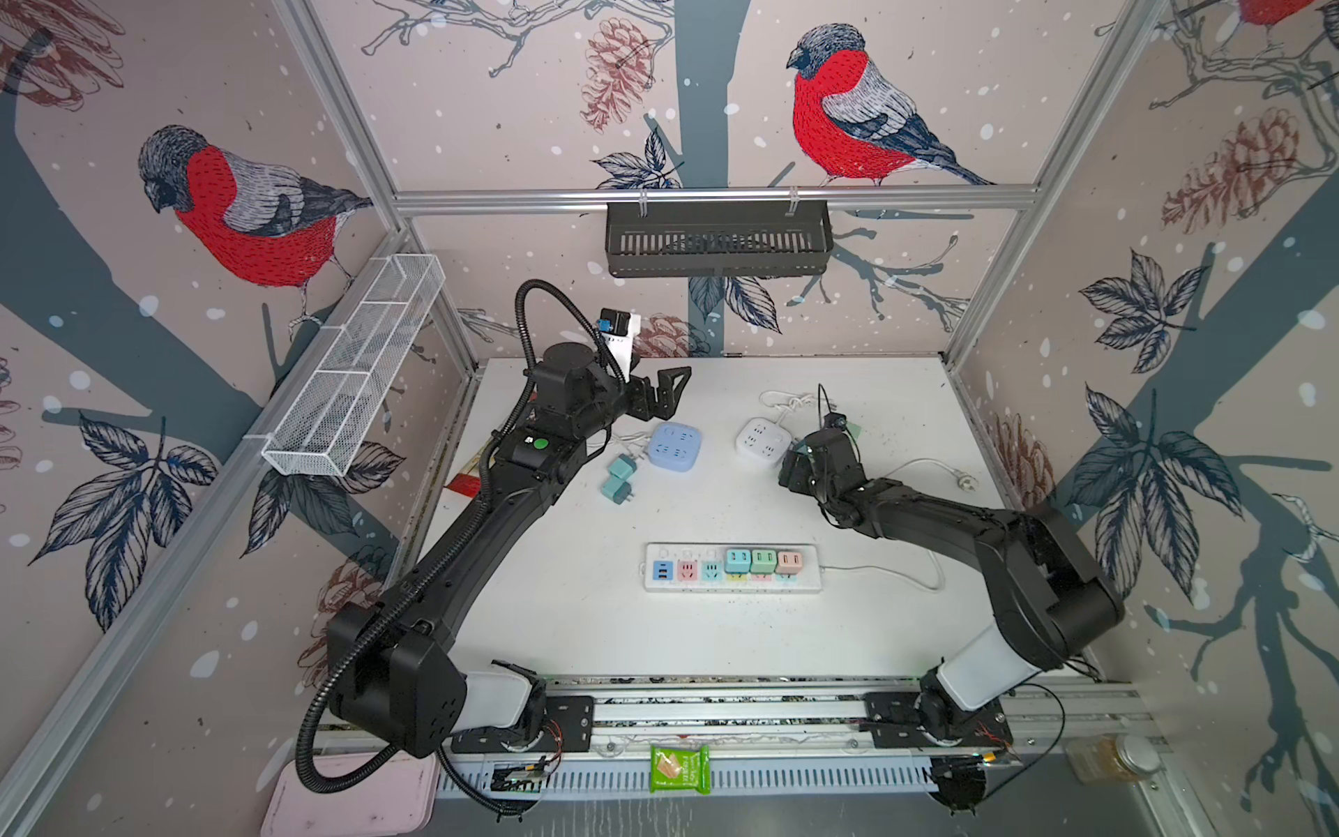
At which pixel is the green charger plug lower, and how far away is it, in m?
(763, 561), 0.834 m
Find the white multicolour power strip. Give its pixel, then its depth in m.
(701, 568), 0.875 m
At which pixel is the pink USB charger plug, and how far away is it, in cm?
(789, 563), 83.3 cm
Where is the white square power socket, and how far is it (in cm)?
(768, 441), 104.4 cm
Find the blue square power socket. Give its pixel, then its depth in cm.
(676, 446), 104.2 cm
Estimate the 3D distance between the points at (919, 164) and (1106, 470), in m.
0.603
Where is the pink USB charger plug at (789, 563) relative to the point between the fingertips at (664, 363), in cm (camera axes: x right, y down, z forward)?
20.3, 32.2, 7.9
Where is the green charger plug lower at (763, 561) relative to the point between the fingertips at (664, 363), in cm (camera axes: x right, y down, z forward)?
16.0, 31.8, 8.0
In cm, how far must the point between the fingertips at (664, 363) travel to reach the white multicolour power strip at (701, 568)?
36.9
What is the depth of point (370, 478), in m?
0.915
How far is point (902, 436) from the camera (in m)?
1.094
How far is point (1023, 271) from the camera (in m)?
1.020
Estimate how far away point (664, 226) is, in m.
0.966
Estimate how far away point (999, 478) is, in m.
1.075
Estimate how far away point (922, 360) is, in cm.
123.5
